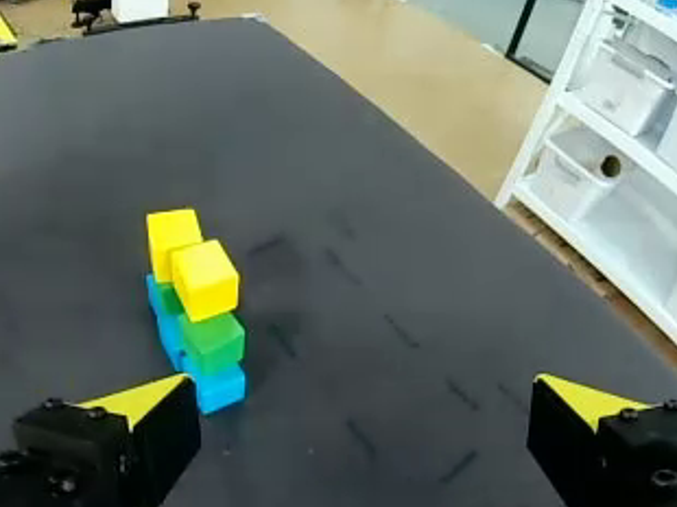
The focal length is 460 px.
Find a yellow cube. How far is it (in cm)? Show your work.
Position in the image: (204, 274)
Edges: (194, 244), (216, 313)
Apparent size = √((216 - 194)² + (313 - 244)²) = 72 px
Physical size ≈ 4.0 cm
Distance from the camera = focal length × physical size / apparent size = 460 × 4.0 / 72 = 25.6 cm
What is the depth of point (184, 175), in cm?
42.1
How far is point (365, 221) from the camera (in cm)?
44.0
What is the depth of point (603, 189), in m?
1.477
